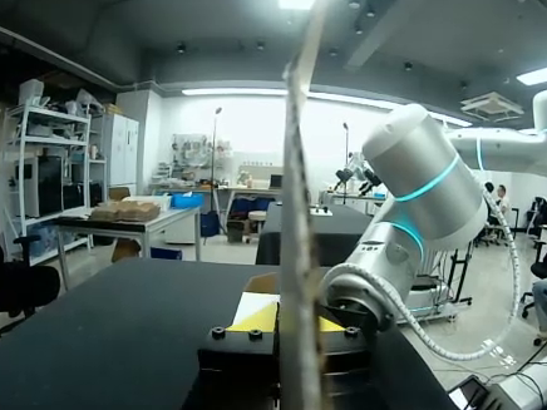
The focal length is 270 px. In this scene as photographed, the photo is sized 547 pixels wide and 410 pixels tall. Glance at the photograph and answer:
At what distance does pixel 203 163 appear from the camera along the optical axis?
477.2cm

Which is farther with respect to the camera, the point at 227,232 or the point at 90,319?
the point at 227,232

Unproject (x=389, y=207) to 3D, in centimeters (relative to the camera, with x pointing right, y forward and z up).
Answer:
(17.2, 36.6, -0.3)

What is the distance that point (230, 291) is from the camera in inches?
22.59

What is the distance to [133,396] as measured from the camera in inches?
8.98

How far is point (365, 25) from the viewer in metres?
2.809

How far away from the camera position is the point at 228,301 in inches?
20.69

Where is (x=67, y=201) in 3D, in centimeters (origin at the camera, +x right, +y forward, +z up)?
(-253.1, 250.8, 7.0)

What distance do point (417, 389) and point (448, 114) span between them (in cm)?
568.3

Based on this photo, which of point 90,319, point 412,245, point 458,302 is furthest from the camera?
point 458,302

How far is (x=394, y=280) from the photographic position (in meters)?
0.288

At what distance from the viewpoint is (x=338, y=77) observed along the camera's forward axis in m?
4.216

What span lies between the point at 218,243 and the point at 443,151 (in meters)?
3.633

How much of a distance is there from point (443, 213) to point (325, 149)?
186.75 inches

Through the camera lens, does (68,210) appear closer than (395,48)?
Yes

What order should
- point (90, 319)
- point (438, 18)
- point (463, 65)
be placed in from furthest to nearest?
1. point (463, 65)
2. point (438, 18)
3. point (90, 319)

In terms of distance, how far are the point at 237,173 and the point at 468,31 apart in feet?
15.006

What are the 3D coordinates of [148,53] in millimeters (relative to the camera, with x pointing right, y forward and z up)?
(-2398, 4021, 2903)

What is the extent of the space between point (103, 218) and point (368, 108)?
5.016 metres

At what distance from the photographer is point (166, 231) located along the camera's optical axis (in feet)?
11.676

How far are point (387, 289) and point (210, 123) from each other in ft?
16.288

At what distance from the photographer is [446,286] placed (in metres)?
1.515

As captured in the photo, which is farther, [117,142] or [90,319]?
[117,142]
